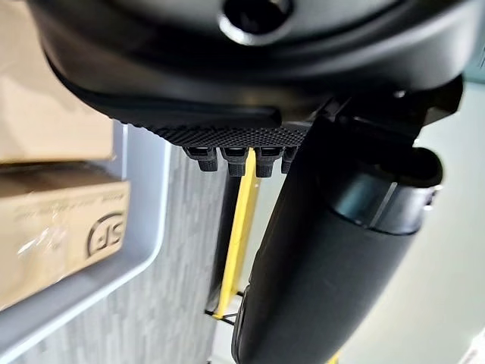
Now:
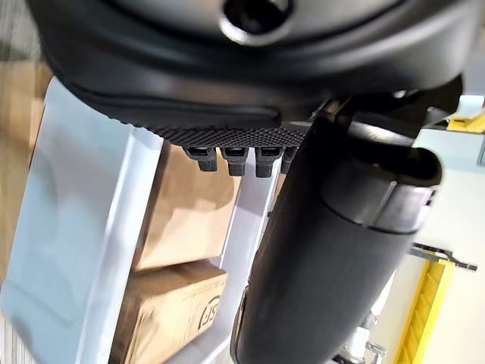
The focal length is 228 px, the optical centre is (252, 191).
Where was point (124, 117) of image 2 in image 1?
on the gripper
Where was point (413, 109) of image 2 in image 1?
on the gripper
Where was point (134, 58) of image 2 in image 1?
on the gripper
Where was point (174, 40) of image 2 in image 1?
on the gripper
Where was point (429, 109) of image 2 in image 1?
on the gripper
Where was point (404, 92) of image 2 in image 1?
on the gripper
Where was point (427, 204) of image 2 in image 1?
on the gripper
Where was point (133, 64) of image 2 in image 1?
on the gripper
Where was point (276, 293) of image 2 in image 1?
on the gripper
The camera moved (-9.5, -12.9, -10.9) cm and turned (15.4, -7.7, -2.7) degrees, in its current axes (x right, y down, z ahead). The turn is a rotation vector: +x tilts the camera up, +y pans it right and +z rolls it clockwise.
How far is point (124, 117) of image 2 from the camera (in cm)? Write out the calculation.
Same point in image 1: it moves with the camera, so can't triangulate
Depth by eye ≈ 6.7 cm
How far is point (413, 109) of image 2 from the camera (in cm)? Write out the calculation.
Same point in image 1: it moves with the camera, so can't triangulate
Depth by eye ≈ 6.0 cm
